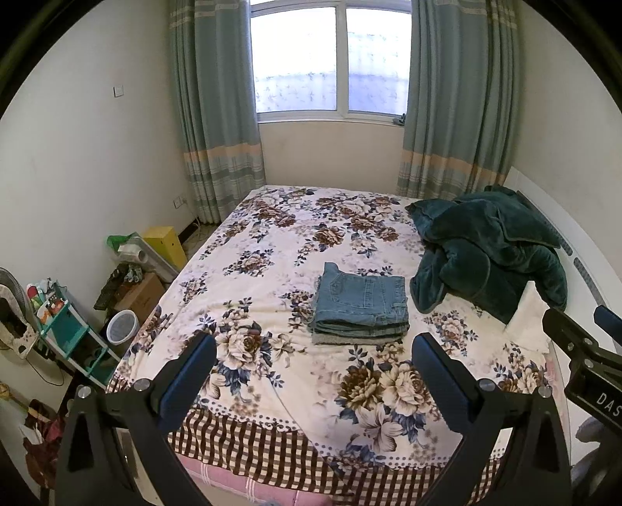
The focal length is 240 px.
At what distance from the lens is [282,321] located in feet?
2.731

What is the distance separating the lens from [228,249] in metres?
1.185

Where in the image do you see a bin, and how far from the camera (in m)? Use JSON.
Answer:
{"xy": [122, 325], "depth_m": 1.110}

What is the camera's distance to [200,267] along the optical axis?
43.00 inches

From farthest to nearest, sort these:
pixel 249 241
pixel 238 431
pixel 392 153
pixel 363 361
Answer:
1. pixel 392 153
2. pixel 249 241
3. pixel 363 361
4. pixel 238 431

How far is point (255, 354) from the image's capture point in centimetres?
73.0

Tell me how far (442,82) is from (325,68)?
87.4 cm

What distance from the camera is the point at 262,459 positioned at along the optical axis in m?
0.468

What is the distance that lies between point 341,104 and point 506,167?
53.82 inches

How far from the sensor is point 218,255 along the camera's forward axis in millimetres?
1148

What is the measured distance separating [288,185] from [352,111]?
79.2 centimetres

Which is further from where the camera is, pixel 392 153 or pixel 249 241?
pixel 392 153

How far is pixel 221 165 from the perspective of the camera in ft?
5.952

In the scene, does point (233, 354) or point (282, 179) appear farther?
point (282, 179)

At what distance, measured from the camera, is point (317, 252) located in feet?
3.709

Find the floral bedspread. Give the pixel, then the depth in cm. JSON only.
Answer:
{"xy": [273, 241], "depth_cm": 121.0}

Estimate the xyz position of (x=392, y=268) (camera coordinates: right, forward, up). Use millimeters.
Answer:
(358, 1041, -19)

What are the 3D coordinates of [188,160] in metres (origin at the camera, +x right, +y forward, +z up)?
(-1.117, 1.789, 0.930)

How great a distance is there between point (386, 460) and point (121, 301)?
5.513ft

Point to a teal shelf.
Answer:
(73,335)
